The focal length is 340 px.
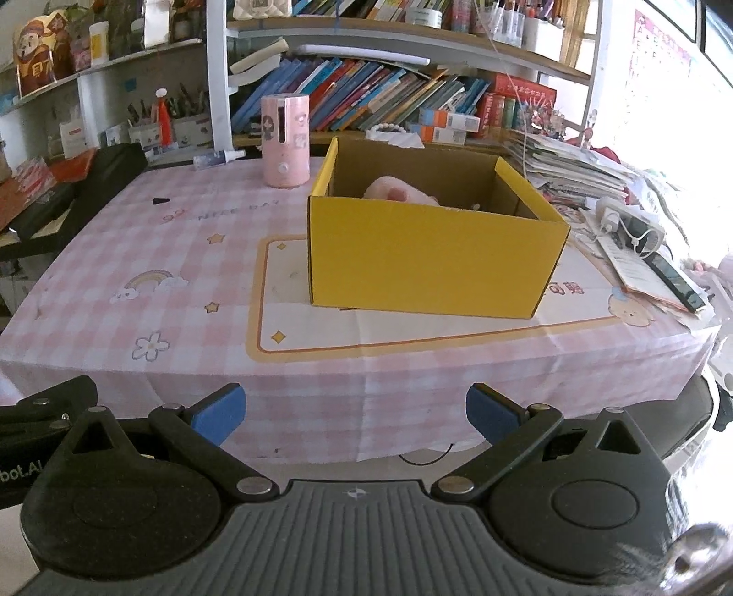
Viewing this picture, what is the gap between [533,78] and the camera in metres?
0.837

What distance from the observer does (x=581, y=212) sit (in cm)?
58.5

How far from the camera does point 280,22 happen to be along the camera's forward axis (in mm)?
523

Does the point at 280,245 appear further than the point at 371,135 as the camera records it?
No

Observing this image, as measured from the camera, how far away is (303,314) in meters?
0.331

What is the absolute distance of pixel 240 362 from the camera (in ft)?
0.922

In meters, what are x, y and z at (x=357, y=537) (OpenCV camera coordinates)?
(0.000, 0.035, 0.043)

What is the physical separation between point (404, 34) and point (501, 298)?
0.667 m

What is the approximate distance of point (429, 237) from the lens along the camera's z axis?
28.0 cm

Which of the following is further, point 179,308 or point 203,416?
point 179,308

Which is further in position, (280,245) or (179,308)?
(280,245)

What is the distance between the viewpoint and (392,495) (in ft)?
0.176

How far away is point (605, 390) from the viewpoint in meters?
0.380

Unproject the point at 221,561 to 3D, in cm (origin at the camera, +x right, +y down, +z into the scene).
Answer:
(-1.9, 3.6, 3.5)

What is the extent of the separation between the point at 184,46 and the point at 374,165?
0.632 m

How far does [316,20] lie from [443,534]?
31.77 inches

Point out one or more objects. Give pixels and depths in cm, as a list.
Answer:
- yellow box [430,256]: 29.2 cm
- small spray bottle [215,158]: 64.8 cm
- small dark scrap [160,199]: 52.5 cm
- tablecloth [192,238]: 43.1 cm
- pink cylinder [285,140]: 50.7 cm

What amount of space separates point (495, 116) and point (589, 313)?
2.198 feet
